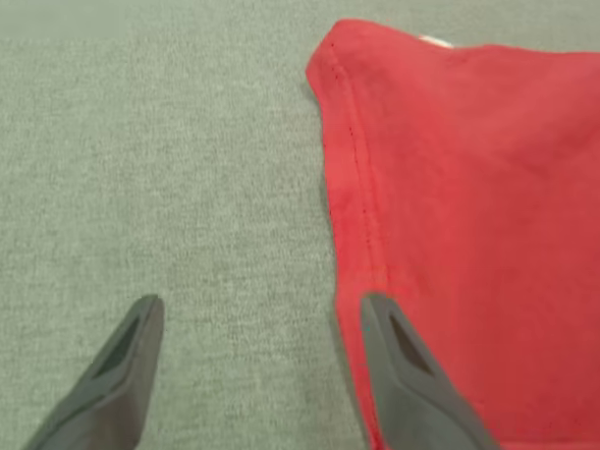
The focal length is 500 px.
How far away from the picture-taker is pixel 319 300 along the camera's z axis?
16.2 cm

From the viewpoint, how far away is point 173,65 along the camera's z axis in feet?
0.78

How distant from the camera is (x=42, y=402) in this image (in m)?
0.13

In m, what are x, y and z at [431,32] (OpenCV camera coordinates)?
(0.066, -0.097, 0.272)

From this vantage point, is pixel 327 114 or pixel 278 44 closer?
pixel 327 114

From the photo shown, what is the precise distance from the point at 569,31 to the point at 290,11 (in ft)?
0.48

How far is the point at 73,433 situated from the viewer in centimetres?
6.8

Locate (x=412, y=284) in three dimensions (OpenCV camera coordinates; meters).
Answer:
(0.036, 0.020, 0.165)

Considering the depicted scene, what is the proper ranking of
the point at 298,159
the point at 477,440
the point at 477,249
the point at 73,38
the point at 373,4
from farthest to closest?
the point at 373,4, the point at 73,38, the point at 298,159, the point at 477,249, the point at 477,440

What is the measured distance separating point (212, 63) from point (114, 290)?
0.418ft

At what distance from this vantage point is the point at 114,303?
15.5cm

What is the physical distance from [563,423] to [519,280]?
0.05m

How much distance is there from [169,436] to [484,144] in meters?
0.16

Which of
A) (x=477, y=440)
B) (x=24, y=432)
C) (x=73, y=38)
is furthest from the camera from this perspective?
(x=73, y=38)

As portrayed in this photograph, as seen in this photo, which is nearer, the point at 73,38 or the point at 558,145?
the point at 558,145

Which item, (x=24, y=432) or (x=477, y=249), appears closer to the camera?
(x=24, y=432)

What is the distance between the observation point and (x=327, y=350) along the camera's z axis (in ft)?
0.50

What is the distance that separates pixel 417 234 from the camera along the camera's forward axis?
17.6 centimetres

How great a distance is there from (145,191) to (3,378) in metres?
0.08

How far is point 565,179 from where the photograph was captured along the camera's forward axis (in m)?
0.20

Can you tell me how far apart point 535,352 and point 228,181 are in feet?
0.40

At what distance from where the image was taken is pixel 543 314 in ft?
0.55

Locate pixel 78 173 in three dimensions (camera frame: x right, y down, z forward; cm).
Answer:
(-8.5, -2.0, 18.8)
